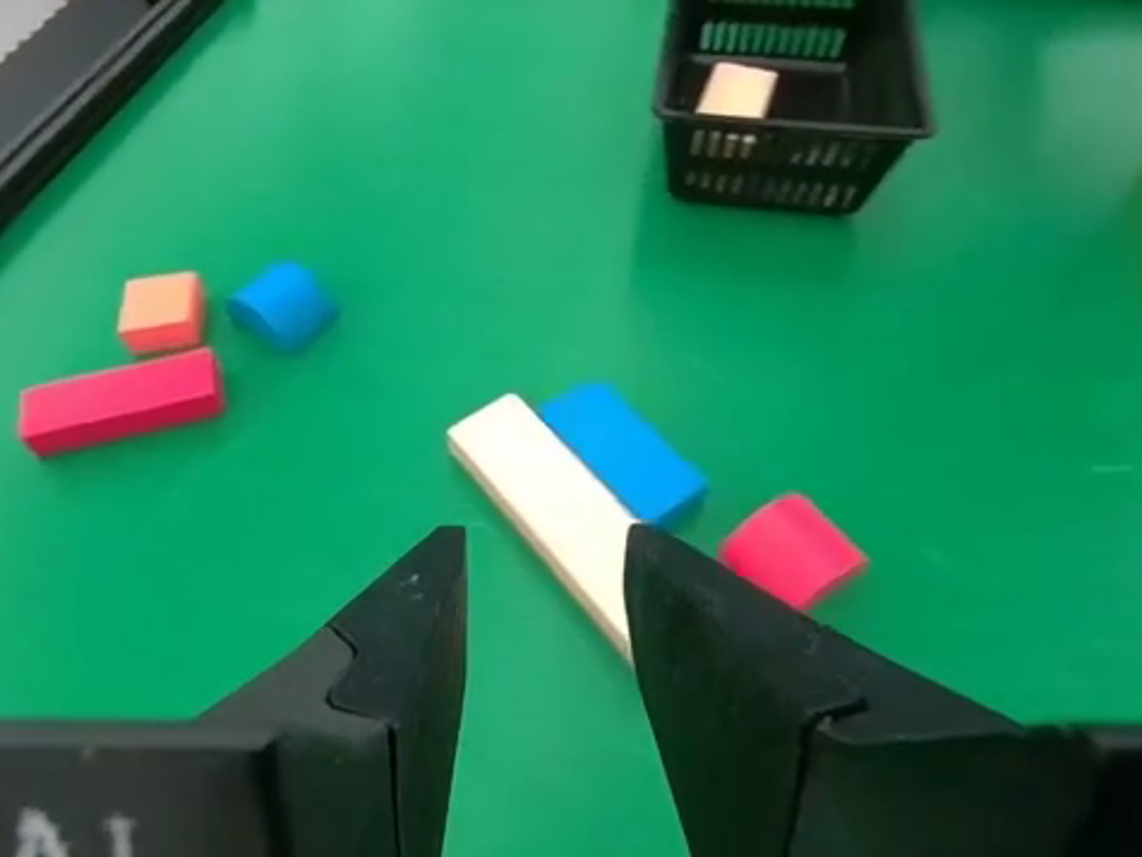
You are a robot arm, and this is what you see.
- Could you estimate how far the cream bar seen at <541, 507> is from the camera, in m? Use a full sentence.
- The cream bar seen at <541, 507> lies at roughly 0.260 m from the camera.
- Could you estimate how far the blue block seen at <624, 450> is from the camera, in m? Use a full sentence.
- The blue block seen at <624, 450> lies at roughly 0.273 m from the camera.
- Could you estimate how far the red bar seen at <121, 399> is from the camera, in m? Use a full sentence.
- The red bar seen at <121, 399> lies at roughly 0.301 m from the camera.
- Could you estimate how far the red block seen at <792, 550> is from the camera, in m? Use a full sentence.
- The red block seen at <792, 550> lies at roughly 0.241 m from the camera.
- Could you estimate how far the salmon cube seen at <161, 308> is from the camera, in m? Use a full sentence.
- The salmon cube seen at <161, 308> lies at roughly 0.328 m from the camera.
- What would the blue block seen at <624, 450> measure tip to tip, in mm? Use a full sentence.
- The maximum extent of the blue block seen at <624, 450> is roughly 62 mm.
